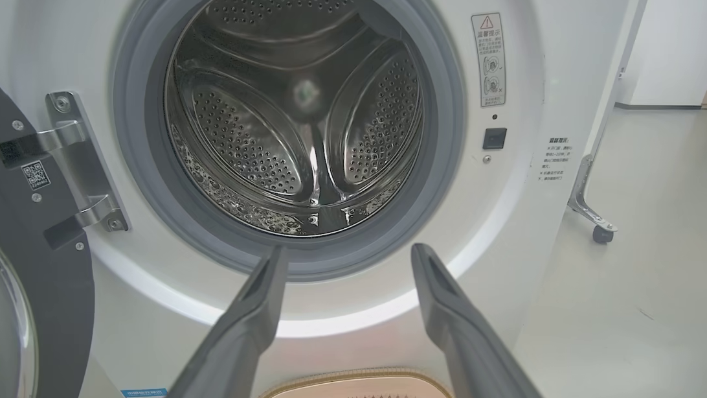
Question: Please tell me the depth of the spot at [109, 77] as seen from the camera.
Answer: Roughly 26.8 cm

Question: The spot at [153, 220] — depth?
Answer: Roughly 33.1 cm

Question: distance camera the metal hinge near [74, 166]
Answer: Roughly 28.9 cm

Question: Estimate the camera's range to the spot at [360, 260].
Answer: Roughly 38.3 cm

Question: What's the depth to the spot at [84, 219]?
Answer: Roughly 28.2 cm

Question: So how far away from us is the spot at [85, 298] in this picture?
Answer: Roughly 27.3 cm

Question: From the viewpoint of this shot, is the spot at [279, 383] under 60 cm away?
Answer: Yep

Question: how far is the spot at [360, 260] from the metal hinge near [74, 166] in real life
Answer: Roughly 30.8 cm

